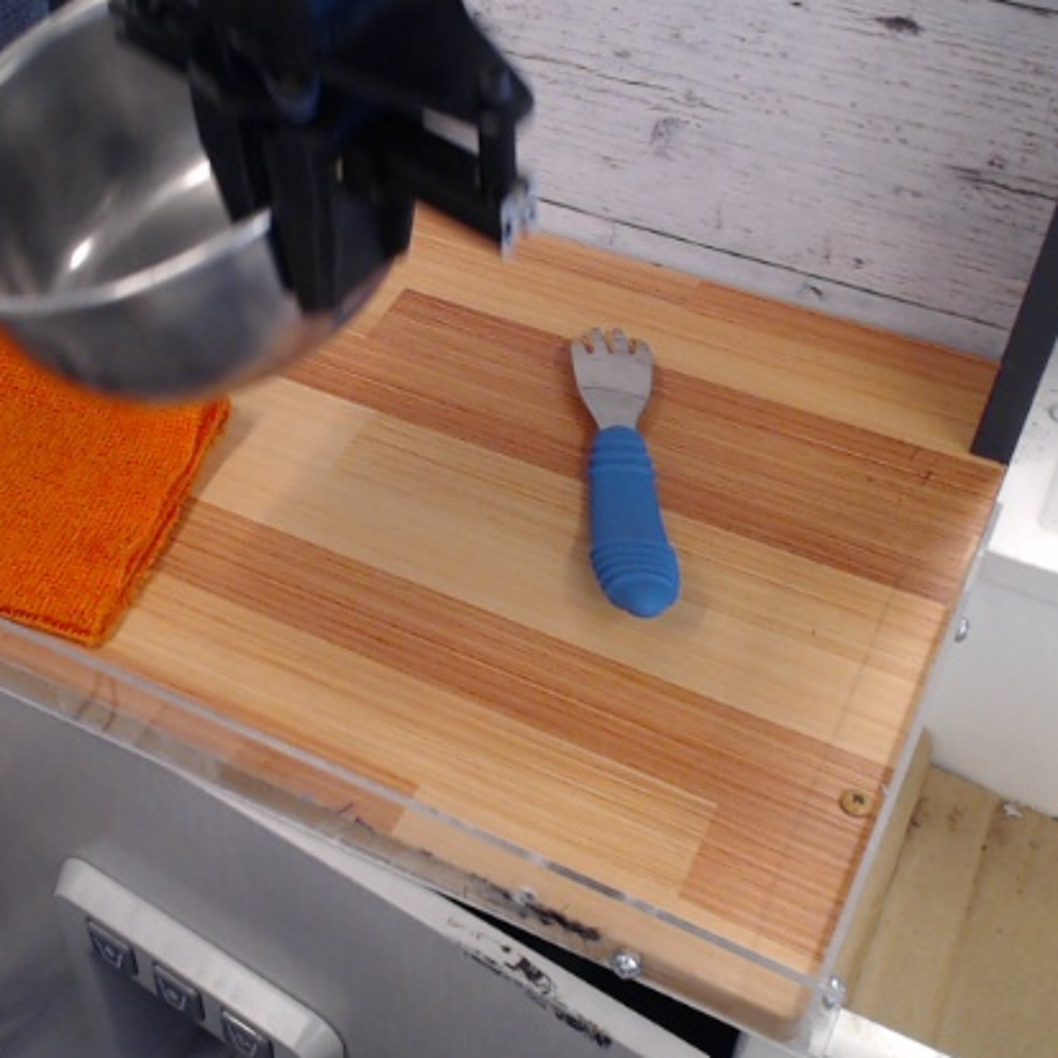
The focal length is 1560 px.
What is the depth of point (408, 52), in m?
0.257
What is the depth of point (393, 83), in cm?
25.3
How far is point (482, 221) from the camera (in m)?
0.265
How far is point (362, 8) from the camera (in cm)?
26.4
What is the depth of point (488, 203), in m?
0.261
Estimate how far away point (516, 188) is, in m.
0.261
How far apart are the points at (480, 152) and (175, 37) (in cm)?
7.7
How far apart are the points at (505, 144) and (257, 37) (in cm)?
4.7
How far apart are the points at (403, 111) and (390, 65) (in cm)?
2.0
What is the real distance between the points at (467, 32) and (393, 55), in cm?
1.3
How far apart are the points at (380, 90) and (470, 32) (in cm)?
1.9
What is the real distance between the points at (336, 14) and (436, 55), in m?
0.019
